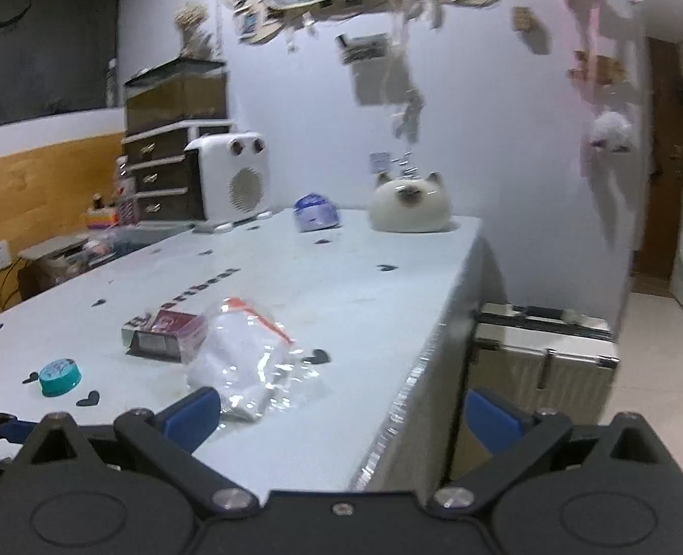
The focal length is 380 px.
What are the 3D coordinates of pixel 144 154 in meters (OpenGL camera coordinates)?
(-0.589, 0.374, -0.986)

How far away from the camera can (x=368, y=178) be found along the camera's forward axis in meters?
0.972

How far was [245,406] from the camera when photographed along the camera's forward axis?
26.7 centimetres

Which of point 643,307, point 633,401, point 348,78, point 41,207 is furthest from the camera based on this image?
point 643,307

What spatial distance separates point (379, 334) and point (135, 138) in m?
1.025

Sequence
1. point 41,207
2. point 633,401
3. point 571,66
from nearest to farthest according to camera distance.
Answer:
point 571,66, point 41,207, point 633,401

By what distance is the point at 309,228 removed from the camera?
2.658 ft

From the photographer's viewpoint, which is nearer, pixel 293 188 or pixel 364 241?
pixel 364 241

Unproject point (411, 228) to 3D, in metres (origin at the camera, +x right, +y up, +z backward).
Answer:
(0.139, 0.099, -0.743)

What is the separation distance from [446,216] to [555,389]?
43.8 cm

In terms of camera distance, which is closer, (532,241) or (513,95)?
(513,95)

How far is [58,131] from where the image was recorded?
0.990m

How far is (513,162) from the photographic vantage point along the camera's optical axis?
796 mm

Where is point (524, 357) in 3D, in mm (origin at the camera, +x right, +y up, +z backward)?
(376, -161, -703)

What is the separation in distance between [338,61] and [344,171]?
30.9 centimetres

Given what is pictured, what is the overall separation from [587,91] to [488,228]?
0.426 meters

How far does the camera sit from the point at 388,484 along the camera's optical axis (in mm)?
255

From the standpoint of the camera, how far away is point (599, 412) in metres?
0.656

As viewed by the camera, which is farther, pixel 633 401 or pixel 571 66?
pixel 633 401

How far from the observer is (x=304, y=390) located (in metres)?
0.299

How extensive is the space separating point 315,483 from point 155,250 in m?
0.713

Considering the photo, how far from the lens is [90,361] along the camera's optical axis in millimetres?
346

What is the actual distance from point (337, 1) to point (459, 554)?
3.616 feet
